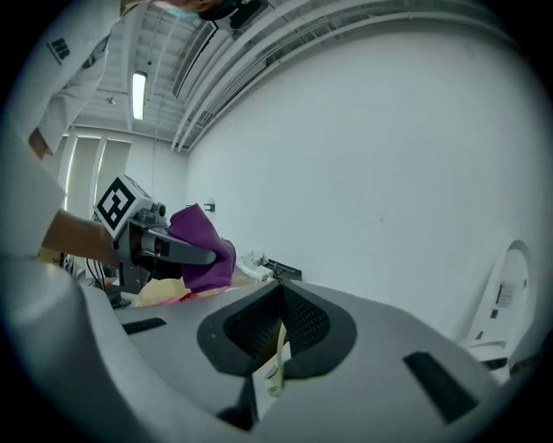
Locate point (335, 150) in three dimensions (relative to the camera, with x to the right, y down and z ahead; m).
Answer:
(0.314, -0.372, 0.645)

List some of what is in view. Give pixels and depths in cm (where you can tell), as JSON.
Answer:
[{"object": "brush", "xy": [274, 370]}, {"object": "cloth", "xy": [203, 238], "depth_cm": 15.9}]

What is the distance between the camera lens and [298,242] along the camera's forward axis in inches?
30.92

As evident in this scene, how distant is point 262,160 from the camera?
1002 millimetres

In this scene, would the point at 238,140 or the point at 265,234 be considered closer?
the point at 265,234

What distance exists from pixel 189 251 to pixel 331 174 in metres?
0.711

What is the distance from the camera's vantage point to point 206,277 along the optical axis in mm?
170

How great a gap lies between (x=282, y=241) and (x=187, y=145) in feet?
11.527

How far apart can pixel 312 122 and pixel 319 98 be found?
210 mm

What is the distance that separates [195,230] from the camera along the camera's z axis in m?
0.154

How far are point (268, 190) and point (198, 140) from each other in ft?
8.319

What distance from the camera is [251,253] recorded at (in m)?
0.998

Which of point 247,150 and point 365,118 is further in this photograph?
point 247,150

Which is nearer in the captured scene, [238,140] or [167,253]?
[167,253]

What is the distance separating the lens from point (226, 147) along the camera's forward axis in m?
1.406

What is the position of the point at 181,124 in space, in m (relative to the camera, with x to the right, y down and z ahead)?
(-1.667, -1.588, 1.630)

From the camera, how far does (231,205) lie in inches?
50.06

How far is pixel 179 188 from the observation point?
101.57 inches
